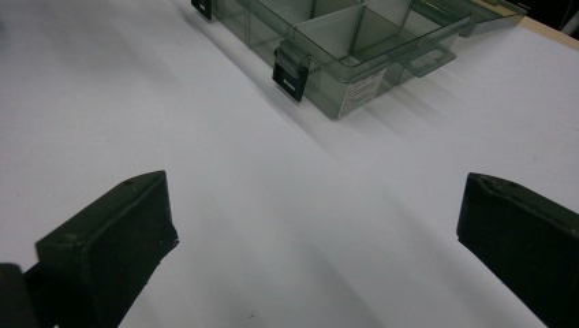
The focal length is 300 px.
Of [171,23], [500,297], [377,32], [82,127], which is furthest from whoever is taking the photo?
[171,23]

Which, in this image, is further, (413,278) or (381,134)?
(381,134)

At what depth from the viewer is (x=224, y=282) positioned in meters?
0.13

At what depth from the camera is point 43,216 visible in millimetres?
135

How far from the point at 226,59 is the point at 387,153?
0.438 feet

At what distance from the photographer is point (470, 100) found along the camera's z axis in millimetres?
218

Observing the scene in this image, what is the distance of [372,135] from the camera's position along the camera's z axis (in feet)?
0.61

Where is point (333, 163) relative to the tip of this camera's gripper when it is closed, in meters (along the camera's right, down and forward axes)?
(0.017, -0.007, 0.058)

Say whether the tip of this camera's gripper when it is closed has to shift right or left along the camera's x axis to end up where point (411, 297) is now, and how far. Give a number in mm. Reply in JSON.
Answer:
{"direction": "right", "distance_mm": 45}

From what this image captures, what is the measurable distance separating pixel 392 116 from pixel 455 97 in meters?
0.06

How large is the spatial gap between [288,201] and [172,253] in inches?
2.33

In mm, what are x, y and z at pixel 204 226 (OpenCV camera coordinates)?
(-40, 30, 140)

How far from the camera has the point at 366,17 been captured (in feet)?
0.67

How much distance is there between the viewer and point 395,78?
0.20 m

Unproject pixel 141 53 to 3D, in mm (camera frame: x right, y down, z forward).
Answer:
(-107, -79, 214)

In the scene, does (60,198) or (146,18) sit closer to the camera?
(60,198)

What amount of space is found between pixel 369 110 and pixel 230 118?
93 mm

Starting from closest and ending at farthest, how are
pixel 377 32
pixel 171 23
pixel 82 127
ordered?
1. pixel 82 127
2. pixel 377 32
3. pixel 171 23

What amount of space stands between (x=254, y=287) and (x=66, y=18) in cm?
25.3

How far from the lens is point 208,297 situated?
0.400ft

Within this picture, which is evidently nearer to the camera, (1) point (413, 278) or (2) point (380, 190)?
(1) point (413, 278)

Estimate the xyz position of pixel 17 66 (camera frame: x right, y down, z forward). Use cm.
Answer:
(-17.8, -6.3, 19.3)

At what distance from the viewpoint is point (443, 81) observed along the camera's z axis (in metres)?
0.23

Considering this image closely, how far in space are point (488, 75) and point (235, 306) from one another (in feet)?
0.84

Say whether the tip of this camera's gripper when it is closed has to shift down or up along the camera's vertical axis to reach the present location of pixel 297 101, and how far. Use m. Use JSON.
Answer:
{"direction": "up", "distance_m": 0.048}

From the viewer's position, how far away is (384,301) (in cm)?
12.8

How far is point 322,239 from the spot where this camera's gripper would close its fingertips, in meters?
0.04
